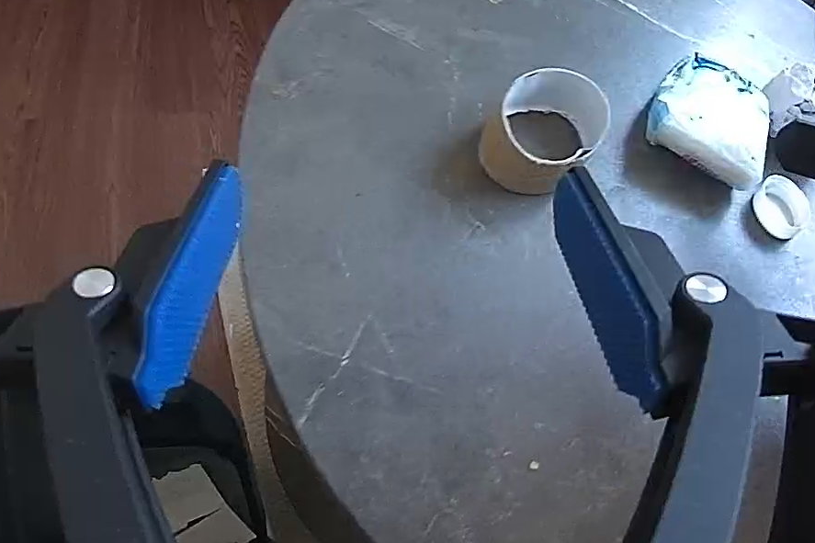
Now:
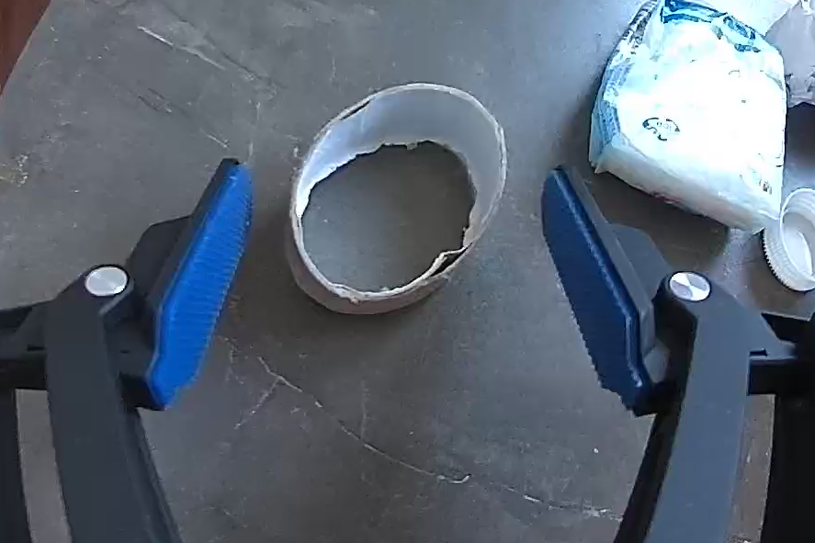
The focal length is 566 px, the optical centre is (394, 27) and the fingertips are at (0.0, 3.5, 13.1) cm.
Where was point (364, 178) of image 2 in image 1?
[521, 124]
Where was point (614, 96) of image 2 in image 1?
[664, 97]
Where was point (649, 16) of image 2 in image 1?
[684, 64]
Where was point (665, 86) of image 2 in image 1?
[694, 98]
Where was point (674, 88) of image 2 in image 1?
[700, 100]
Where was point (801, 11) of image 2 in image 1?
[783, 75]
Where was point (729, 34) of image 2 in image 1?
[734, 81]
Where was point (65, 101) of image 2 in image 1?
[322, 54]
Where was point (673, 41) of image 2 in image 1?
[698, 78]
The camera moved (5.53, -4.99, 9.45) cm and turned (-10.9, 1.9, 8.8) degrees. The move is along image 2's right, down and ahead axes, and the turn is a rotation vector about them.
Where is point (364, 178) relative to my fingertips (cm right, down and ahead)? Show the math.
Match in image 1: (521, 124)
Lens distortion: small
Corrected for the turn = (521, 124) rotated by (10.9, -1.9, -8.8) degrees = (505, -3)
Parallax in y = -3 - 178 = -181 px
Pixels from centre = -3 - 27 = -30 px
Depth = (focal length · move down - pixels from centre · move ahead) / parallax = (566 · (-4.99) - (-30) · 9.45) / (-181) = (-2824.34 - (-283.5)) / (-181) = -2540.84 / (-181) = 14.0 cm
Right of the camera = (x - centre x) · depth / focal length = (364 - 394) · 14.0 / 566 = -0.7 cm
Down from the camera = (y - centre y) · depth / focal length = (178 - 27) · 14.0 / 566 = 3.7 cm
Offset = (right, down, depth) - fingertips = (-0.7, 3.7, 14.0) - (0.0, 3.5, 13.1) = (-0.7, 0.2, 0.9) cm
Is that point where the fingertips would close? maybe
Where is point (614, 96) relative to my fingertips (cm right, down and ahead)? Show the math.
Match in image 1: (664, 97)
Lens distortion: noticeable, but triangulation still works here
Corrected for the turn = (664, 97) rotated by (10.9, -1.9, -8.8) degrees = (641, -51)
Parallax in y = -51 - 96 = -147 px
Pixels from centre = -51 - 27 = -78 px
Depth = (focal length · move down - pixels from centre · move ahead) / parallax = (566 · (-4.99) - (-78) · 9.45) / (-147) = (-2824.34 - (-737.1)) / (-147) = -2087.24 / (-147) = 14.2 cm
Right of the camera ≈ 5.8 cm
Down from the camera ≈ 1.8 cm
Offset = (right, down, depth) - fingertips = (5.8, 1.8, 14.2) - (0.0, 3.5, 13.1) = (5.8, -1.7, 1.1) cm
Is that point where the fingertips would close? no
